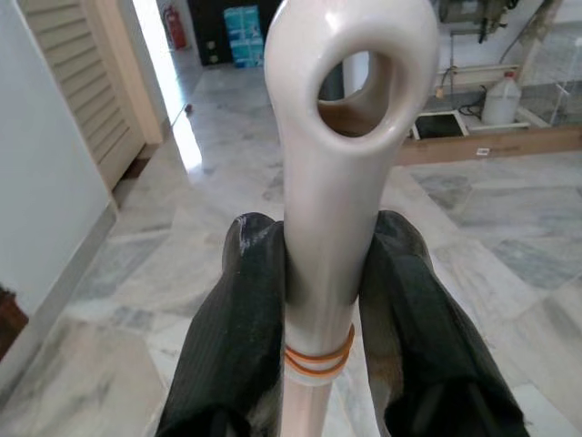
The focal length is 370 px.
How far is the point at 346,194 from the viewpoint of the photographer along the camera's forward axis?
0.070 m

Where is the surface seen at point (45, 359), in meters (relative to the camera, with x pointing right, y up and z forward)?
(-0.643, -0.366, 0.953)

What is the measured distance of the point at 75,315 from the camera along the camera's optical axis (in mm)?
1067

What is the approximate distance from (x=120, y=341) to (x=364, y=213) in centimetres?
106.9

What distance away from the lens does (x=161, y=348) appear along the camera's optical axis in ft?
3.107

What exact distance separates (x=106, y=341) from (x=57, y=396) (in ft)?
0.508

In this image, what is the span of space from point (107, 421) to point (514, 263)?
1.128m

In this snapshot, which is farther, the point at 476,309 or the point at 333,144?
the point at 476,309

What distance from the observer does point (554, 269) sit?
1051 millimetres

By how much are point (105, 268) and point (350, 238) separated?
1.323m

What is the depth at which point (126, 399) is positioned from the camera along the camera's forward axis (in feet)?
2.777

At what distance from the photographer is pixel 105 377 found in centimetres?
89.5

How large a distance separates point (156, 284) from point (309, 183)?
1173mm

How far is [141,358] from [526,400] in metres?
0.886

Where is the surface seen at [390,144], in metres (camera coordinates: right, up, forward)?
(0.017, 0.013, 0.067)

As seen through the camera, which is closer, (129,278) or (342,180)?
(342,180)

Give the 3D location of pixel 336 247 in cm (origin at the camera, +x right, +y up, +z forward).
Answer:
(0.9, -0.6, 7.9)

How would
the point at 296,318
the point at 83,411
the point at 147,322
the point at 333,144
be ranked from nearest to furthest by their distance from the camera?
the point at 333,144, the point at 296,318, the point at 83,411, the point at 147,322

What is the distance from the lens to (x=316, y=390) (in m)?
0.121

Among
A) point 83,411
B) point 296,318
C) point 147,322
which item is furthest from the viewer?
point 147,322

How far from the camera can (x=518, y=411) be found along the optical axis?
7.8 centimetres

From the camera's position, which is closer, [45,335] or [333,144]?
[333,144]

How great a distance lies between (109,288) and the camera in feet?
3.759
